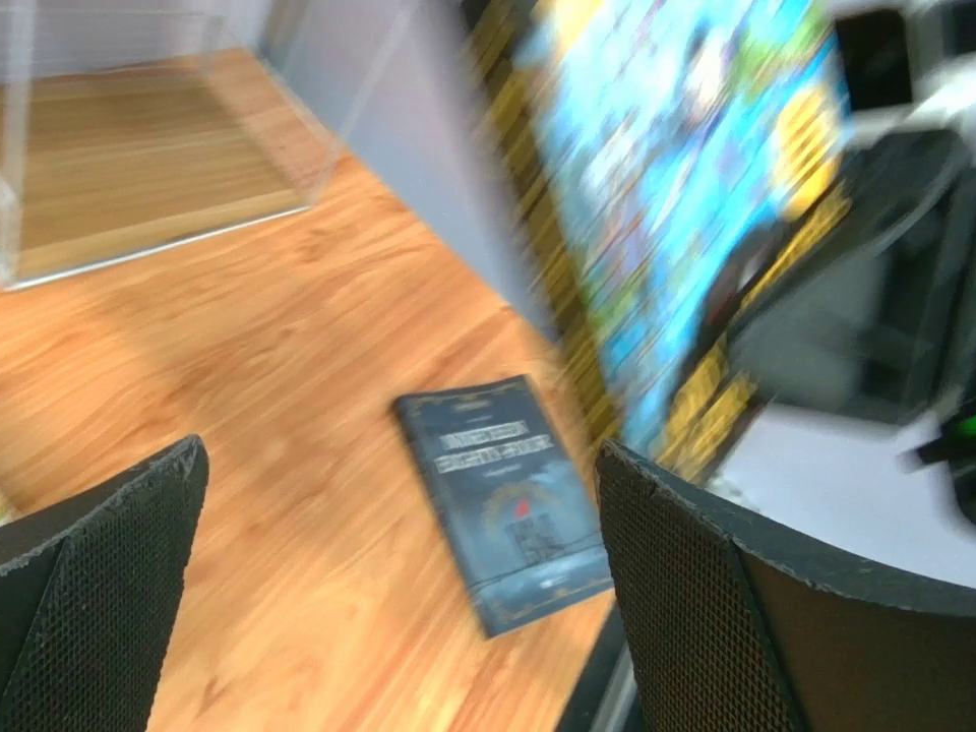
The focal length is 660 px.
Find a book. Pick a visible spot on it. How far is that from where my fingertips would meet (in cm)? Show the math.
Where the fingertips would meet: pixel (399, 456), depth: about 14.9 cm
Book: pixel (499, 474), depth: about 57.4 cm
Ahead = object depth - fingertip depth = 57.4 - 14.9 = 42.5 cm
Right of the fingertips: about 8.5 cm
Down from the fingertips: about 7.0 cm
Distance = sqrt(ahead^2 + right^2 + down^2) = sqrt(42.5^2 + 8.5^2 + 7.0^2) = 43.9 cm
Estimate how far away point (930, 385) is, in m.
0.208
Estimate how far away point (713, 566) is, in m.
0.092
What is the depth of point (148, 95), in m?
0.645
